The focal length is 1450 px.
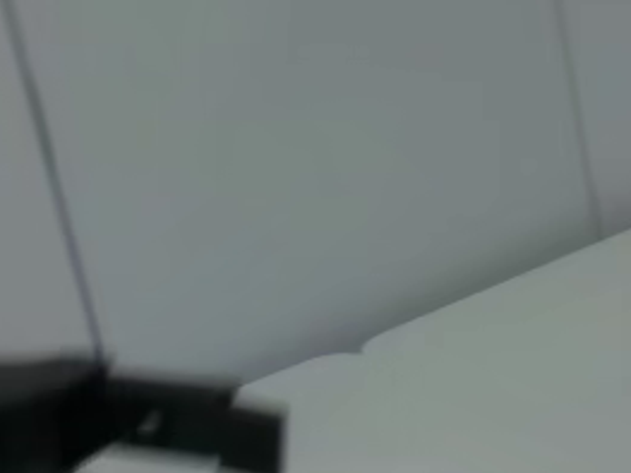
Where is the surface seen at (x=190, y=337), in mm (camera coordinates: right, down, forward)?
(-81, 65, 942)

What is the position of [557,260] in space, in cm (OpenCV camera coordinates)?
(17.1, 1.7, 103.1)

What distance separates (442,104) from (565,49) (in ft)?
0.349

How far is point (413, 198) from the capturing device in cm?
99.8

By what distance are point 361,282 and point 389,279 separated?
0.023 m

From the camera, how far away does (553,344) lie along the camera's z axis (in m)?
0.881

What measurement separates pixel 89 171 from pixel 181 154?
0.198 feet

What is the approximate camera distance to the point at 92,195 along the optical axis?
900 millimetres

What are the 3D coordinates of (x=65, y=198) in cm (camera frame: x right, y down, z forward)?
(-15.4, -2.4, 89.4)

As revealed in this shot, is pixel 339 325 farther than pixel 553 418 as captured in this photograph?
Yes

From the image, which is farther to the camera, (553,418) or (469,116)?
(469,116)

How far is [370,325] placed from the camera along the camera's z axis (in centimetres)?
99.8

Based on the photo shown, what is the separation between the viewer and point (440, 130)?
1.000 metres

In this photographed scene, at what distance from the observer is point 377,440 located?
0.805 meters

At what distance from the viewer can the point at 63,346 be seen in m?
0.906

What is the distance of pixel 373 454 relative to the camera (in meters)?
0.788

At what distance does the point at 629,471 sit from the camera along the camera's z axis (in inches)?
27.67

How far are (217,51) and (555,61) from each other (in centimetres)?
25.9

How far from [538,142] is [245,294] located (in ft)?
0.801

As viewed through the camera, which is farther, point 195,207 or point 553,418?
point 195,207

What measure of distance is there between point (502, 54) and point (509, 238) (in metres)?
0.132
